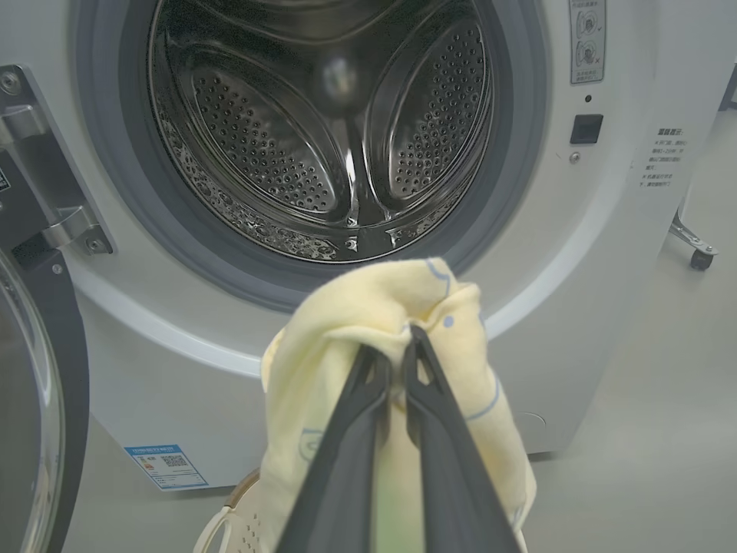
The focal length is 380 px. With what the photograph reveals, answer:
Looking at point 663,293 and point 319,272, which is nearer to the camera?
point 319,272

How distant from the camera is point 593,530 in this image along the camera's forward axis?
0.44 meters

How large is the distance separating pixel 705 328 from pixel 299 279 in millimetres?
866

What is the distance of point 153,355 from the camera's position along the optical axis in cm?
36.4

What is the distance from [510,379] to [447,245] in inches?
7.07

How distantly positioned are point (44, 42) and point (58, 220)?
11.6 cm

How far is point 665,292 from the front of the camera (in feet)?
2.75

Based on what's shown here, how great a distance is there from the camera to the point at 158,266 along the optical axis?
33.8 cm

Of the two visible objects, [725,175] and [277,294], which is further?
[725,175]

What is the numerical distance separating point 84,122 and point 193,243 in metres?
0.11

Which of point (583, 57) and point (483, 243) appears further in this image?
point (483, 243)

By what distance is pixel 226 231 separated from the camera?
0.35m

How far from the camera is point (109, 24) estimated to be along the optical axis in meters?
0.24

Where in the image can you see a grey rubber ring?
(130,193)

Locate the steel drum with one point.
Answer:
[328,154]

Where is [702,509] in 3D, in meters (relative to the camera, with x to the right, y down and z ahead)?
(0.450, 0.314, 0.447)

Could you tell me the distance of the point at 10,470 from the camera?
192 millimetres

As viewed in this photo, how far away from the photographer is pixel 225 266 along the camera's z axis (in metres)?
0.34

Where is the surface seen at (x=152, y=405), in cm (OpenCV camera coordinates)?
(-23.2, 13.9, 40.2)
